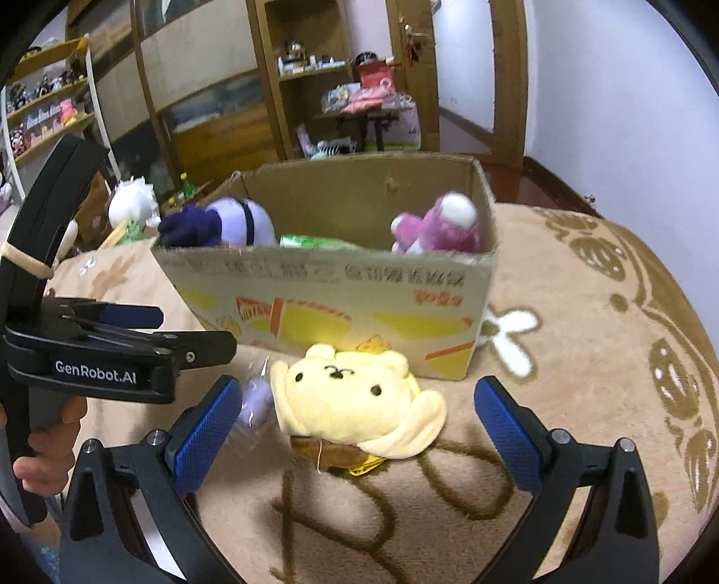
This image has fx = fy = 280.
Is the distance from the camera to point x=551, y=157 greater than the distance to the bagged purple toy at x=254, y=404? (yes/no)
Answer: Yes.
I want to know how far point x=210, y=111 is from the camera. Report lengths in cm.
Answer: 104.3 centimeters.
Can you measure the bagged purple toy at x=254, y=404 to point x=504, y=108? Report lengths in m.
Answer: 2.079 meters.
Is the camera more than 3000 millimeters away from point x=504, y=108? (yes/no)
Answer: No.
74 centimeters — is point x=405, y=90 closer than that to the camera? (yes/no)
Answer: No.
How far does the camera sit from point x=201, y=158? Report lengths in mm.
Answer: 1208 millimeters.
